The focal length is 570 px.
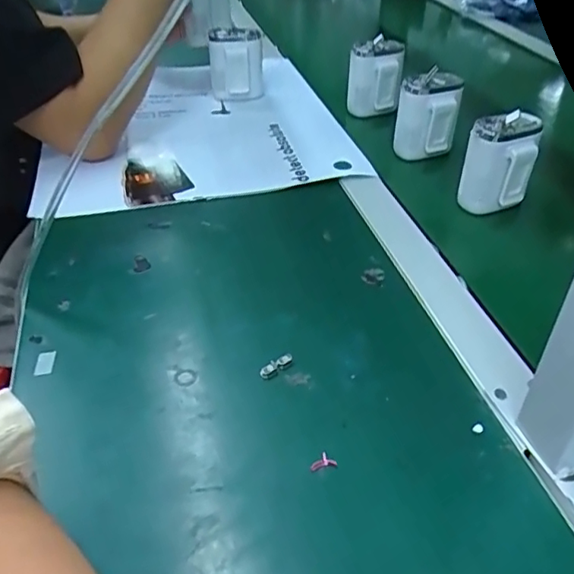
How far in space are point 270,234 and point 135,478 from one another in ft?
0.807

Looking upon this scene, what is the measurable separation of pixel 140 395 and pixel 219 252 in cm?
15.5

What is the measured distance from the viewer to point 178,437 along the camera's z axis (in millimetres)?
344

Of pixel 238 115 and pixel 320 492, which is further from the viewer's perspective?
pixel 238 115

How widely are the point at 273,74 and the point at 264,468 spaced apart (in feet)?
1.795

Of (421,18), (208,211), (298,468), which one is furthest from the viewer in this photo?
(421,18)

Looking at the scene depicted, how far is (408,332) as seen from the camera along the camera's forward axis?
0.415 metres

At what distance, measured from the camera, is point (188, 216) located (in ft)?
1.746

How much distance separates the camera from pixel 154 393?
0.371 meters

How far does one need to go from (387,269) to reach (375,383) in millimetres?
126

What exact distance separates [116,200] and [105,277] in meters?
0.118

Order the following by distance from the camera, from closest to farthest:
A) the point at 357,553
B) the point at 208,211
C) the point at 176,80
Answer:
the point at 357,553, the point at 208,211, the point at 176,80

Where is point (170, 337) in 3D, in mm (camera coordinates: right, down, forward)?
(-84, 36, 409)

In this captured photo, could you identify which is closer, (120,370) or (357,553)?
(357,553)

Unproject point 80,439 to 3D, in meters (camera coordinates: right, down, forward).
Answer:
(-0.128, 0.095, 0.352)

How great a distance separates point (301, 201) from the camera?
0.546 m

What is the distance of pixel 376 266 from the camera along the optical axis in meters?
0.470

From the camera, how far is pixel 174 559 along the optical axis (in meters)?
0.287

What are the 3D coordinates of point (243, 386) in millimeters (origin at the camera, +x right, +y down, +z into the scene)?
(-29, 65, 371)

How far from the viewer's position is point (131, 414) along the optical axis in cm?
36.1

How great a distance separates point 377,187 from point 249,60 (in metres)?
0.263

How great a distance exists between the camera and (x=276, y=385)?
37.4 cm

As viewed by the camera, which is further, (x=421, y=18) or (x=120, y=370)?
(x=421, y=18)
